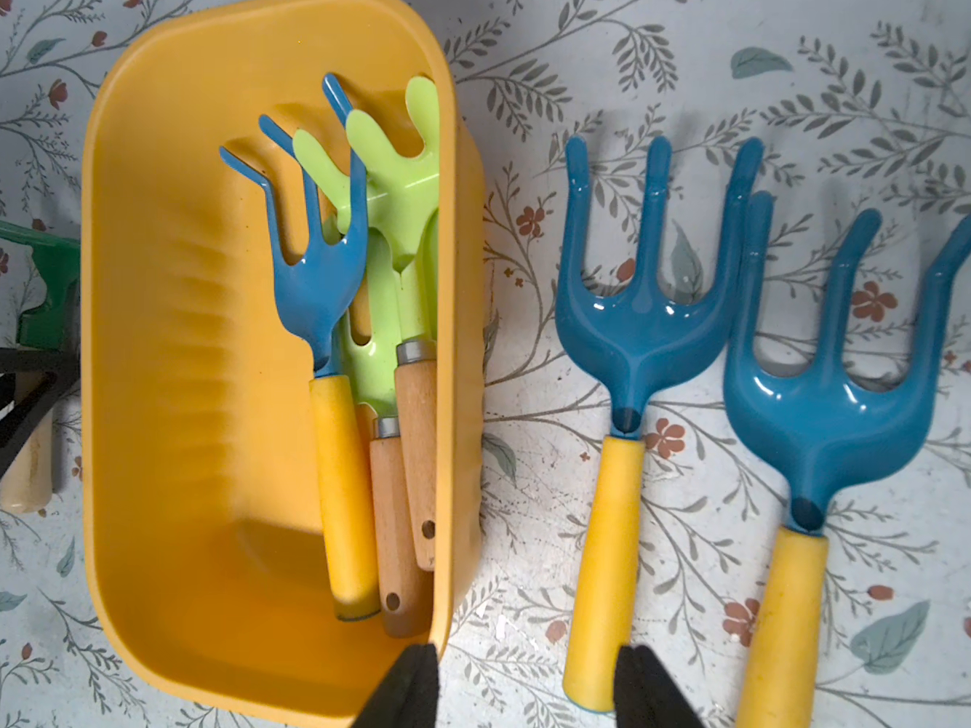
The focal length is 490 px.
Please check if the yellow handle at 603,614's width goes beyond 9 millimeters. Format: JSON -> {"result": true}
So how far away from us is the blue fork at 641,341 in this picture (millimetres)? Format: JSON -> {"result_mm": 201}
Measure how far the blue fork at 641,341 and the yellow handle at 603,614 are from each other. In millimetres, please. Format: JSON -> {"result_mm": 104}
